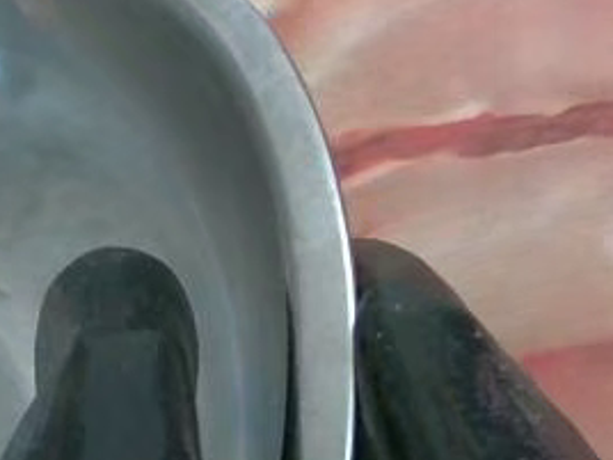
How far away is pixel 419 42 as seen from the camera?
0.522 feet

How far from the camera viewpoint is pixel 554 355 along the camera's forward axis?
0.11 meters

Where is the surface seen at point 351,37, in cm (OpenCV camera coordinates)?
(0.7, -3.2, 16.5)

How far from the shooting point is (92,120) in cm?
15.3

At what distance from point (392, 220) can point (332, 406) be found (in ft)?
0.21

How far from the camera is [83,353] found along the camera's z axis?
7.4 centimetres

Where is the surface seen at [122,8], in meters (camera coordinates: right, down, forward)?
(-0.028, -0.033, 0.139)

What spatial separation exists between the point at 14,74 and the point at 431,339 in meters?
0.11

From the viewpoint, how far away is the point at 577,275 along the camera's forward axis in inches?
4.72

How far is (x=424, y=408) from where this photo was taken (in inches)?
2.80

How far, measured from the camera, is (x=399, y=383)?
2.91 inches

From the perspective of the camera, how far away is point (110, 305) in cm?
8.6

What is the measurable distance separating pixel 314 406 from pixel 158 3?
0.248 feet

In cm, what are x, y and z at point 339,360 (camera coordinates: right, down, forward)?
(0.3, 1.1, 7.8)

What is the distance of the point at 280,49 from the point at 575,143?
0.04 meters

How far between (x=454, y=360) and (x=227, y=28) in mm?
58

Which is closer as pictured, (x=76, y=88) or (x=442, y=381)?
(x=442, y=381)

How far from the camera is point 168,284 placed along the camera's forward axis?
9.9 centimetres

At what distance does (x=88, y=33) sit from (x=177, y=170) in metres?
0.03

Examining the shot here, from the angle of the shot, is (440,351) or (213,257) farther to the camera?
(213,257)

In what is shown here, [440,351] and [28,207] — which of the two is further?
[28,207]
